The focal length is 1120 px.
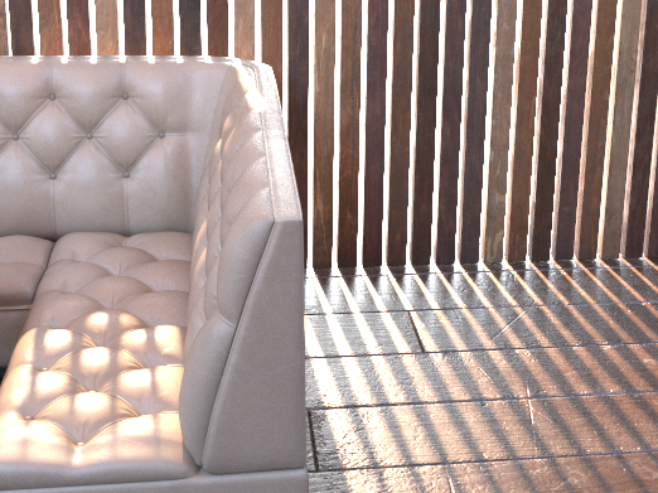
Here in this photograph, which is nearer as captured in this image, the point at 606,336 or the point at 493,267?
the point at 606,336

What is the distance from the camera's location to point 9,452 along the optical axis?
256cm

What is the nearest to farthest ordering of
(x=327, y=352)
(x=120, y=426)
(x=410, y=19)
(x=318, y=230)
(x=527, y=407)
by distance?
(x=120, y=426) < (x=527, y=407) < (x=327, y=352) < (x=410, y=19) < (x=318, y=230)

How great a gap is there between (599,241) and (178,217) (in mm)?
1707

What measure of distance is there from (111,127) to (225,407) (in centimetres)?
155

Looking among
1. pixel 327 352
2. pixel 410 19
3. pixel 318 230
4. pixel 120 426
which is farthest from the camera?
pixel 318 230

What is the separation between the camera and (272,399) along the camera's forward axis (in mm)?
2532

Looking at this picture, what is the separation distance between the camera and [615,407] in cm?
336

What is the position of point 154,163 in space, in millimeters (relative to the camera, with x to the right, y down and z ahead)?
(-588, -283, 3803)

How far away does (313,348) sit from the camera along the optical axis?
3714 mm

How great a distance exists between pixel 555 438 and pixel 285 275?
1.17 metres

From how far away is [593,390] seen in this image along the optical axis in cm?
346

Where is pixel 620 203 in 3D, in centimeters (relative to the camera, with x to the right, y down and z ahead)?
(115, -17, 435)

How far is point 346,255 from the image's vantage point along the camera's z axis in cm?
432

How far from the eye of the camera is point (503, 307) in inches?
158

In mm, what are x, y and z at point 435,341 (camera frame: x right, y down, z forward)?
(358, 313, 3765)

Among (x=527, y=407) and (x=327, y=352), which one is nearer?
(x=527, y=407)

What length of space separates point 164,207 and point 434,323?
100 cm

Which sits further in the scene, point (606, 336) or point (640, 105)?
point (640, 105)

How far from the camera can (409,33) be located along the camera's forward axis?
402 centimetres

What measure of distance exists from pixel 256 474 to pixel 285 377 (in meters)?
0.25

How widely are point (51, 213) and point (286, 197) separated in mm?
1560

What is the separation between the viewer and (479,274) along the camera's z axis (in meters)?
4.29
